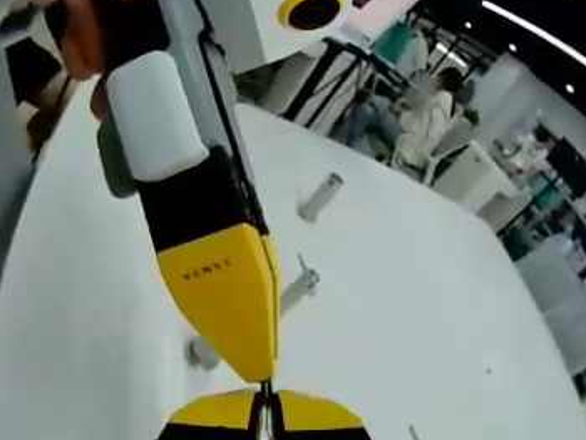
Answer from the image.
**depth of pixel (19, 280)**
Around 18.3 cm.

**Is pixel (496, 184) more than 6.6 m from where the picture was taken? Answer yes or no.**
no

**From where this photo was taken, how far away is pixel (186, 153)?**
Roughly 8.3 cm.

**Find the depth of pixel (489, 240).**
That's 94.0 cm.

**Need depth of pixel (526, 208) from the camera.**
It's about 317.5 cm away.

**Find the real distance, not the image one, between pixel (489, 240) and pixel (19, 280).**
107.8 cm or so.

